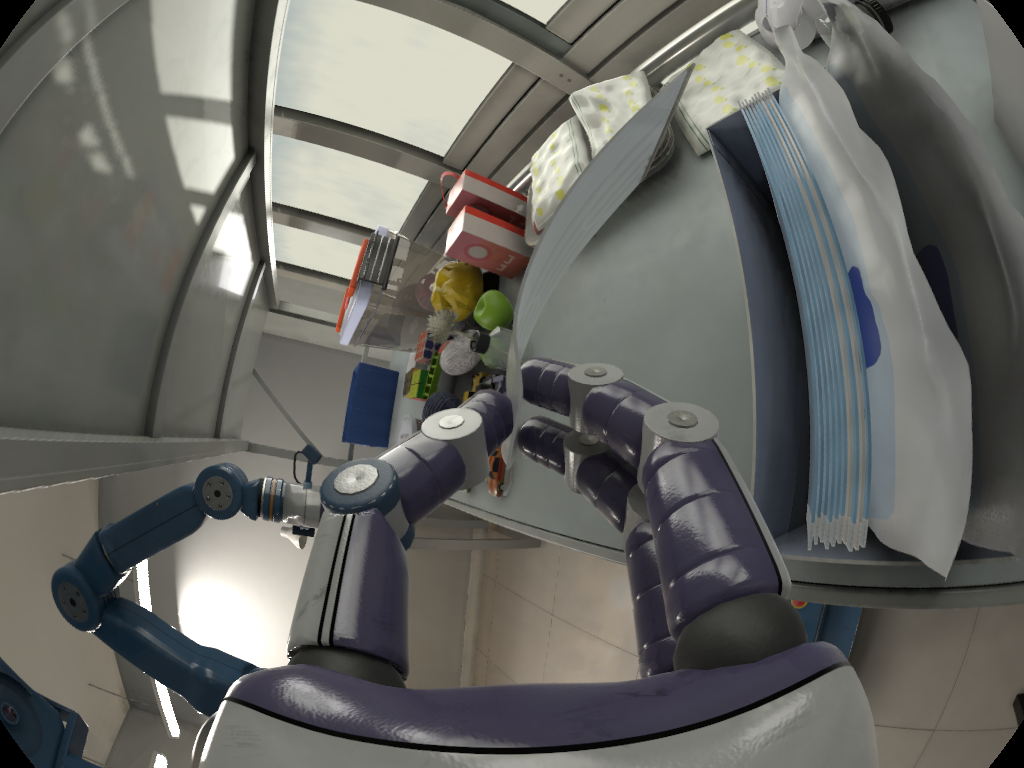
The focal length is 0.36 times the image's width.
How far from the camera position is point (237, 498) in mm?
346

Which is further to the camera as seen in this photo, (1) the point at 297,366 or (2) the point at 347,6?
(1) the point at 297,366

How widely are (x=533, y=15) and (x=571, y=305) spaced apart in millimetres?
442

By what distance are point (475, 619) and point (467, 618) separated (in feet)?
0.21

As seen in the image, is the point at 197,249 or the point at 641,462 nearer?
the point at 641,462

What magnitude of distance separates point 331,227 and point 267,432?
1453 mm

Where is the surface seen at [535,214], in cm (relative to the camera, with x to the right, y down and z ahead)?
(2.7, -19.7, 39.8)

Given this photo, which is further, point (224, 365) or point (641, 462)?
point (224, 365)

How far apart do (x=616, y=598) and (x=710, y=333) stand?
150.4 centimetres

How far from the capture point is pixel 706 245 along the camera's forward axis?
0.830 feet

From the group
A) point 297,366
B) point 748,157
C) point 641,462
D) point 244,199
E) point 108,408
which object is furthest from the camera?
point 297,366

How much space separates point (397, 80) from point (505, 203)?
317 millimetres

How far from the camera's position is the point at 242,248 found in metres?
0.55

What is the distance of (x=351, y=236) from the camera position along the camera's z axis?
0.90 m

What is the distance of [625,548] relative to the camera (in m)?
0.08

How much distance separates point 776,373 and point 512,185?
1.922 ft

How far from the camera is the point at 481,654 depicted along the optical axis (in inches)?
82.77

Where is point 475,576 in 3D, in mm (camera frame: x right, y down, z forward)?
(-249, 1315, 2279)

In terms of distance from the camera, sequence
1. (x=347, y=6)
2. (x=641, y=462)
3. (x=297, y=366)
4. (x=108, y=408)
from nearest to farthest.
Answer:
(x=641, y=462), (x=108, y=408), (x=347, y=6), (x=297, y=366)

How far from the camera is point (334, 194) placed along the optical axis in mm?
764

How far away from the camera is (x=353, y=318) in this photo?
676 millimetres

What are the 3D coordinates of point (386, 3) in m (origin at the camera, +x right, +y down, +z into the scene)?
(-0.170, -0.517, 0.287)

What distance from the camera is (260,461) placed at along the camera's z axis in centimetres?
171.5
